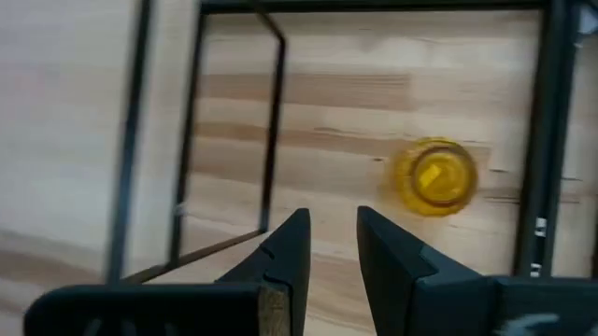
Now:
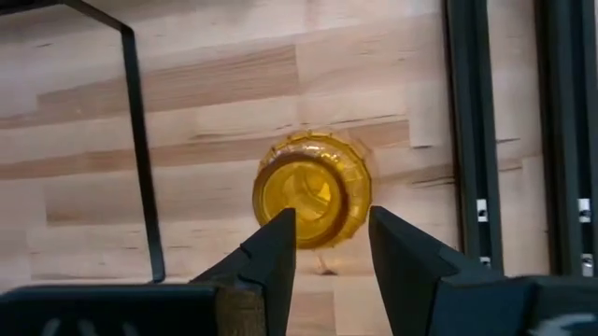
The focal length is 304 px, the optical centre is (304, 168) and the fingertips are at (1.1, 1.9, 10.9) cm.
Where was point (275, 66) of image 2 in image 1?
[392, 88]
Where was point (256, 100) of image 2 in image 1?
[372, 110]
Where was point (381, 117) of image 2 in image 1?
[469, 141]
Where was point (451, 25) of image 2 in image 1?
[542, 84]
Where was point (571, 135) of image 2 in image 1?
out of view
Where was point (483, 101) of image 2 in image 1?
[558, 144]
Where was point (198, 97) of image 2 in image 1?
[327, 99]
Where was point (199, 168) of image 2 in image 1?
[315, 152]
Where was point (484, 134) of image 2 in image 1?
[553, 169]
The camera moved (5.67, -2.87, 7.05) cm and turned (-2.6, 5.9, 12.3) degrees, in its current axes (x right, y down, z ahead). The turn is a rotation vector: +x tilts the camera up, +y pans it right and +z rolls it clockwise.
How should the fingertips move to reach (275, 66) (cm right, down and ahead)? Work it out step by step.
In image 1: (392, 88)
Lens distortion: small
With the camera's turn undone = (392, 88) rotated by (2.6, -5.9, -12.3) degrees = (340, 61)
Shift in x = 340 - 275 = 65 px
Pixels from centre = 340 - 304 = 36 px
Depth = (focal length × move right - pixels from centre × move ahead) / shift = (304 × 5.67 - 36 × 7.05) / 65 = (1723.68 - 253.8) / 65 = 1469.88 / 65 = 22.6 cm
Right of the camera = (x - centre x) × depth / focal length = (275 - 304) × 22.6 / 304 = -2.2 cm
Down from the camera = (y - centre y) × depth / focal length = (66 - 168) × 22.6 / 304 = -7.6 cm
Offset = (right, down, depth) - fingertips = (-2.2, -7.6, 22.6) - (1.1, 1.9, 10.9) = (-3.3, -9.5, 11.7) cm
Between the fingers? no
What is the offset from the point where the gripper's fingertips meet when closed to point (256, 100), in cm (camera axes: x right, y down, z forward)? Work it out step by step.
In image 1: (372, 110)
Lens distortion: small
With the camera's turn undone = (372, 110) rotated by (2.6, -5.9, -12.3) degrees = (325, 87)
Shift in x = 325 - 256 = 69 px
Pixels from centre = 325 - 304 = 21 px
Depth = (focal length × move right - pixels from centre × move ahead) / shift = (304 × 5.67 - 21 × 7.05) / 69 = (1723.68 - 148.05) / 69 = 1575.63 / 69 = 22.8 cm
Right of the camera = (x - centre x) × depth / focal length = (256 - 304) × 22.8 / 304 = -3.6 cm
Down from the camera = (y - centre y) × depth / focal length = (100 - 168) × 22.8 / 304 = -5.1 cm
Offset = (right, down, depth) - fingertips = (-3.6, -5.1, 22.8) - (1.1, 1.9, 10.9) = (-4.7, -7.0, 11.9) cm
Between the fingers? no
